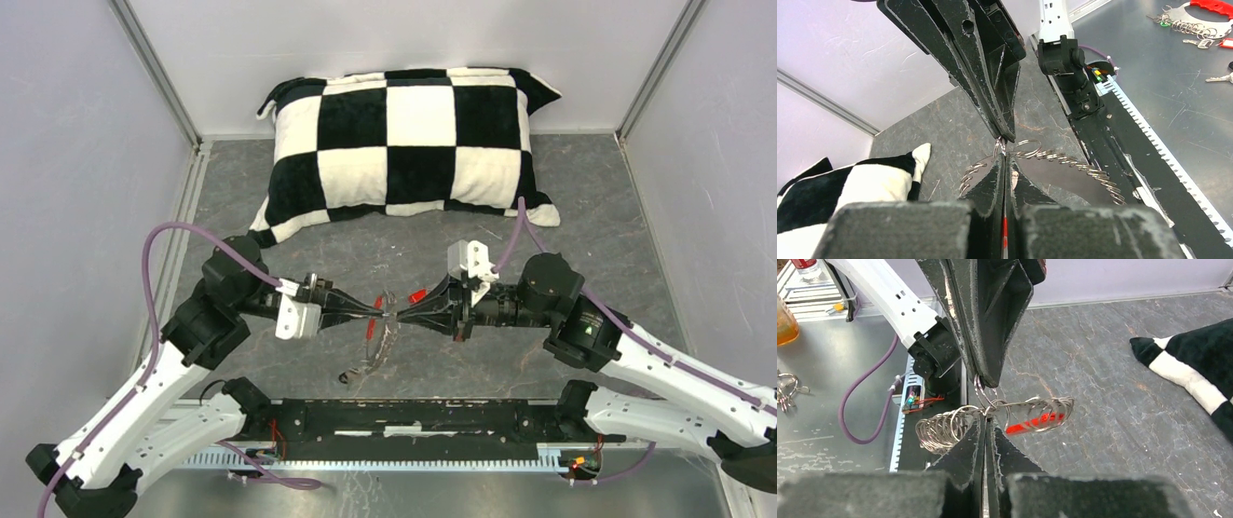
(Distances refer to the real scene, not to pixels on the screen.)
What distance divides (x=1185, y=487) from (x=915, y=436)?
0.432 meters

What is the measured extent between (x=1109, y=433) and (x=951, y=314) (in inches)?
16.45

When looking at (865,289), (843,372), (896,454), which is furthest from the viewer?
(843,372)

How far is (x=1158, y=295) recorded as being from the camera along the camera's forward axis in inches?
29.13

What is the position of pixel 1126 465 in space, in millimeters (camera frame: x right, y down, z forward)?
(191, 121, 465)

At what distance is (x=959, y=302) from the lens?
0.151 metres

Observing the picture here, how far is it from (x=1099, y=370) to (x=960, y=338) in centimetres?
48.1

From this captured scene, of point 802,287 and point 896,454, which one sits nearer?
point 896,454

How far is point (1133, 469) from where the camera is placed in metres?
0.459

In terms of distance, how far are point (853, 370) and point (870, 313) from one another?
19.6 centimetres

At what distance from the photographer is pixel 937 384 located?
514 mm

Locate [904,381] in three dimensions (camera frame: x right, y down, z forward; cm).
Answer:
(-20.6, -1.4, 57.7)

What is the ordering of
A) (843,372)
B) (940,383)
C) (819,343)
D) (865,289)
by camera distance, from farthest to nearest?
(819,343)
(843,372)
(940,383)
(865,289)

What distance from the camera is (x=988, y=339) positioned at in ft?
0.516

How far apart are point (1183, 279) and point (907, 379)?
0.759m

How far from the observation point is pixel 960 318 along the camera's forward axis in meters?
0.153

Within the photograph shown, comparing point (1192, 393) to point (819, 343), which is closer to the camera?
point (1192, 393)

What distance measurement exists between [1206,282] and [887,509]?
99.9 cm

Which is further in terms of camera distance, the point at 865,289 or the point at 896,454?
the point at 896,454

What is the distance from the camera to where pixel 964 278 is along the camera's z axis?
0.147 meters

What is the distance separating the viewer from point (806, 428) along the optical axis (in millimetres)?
510

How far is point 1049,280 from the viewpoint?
2.479ft

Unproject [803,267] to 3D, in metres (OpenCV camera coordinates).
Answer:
(-0.586, -0.349, 0.796)
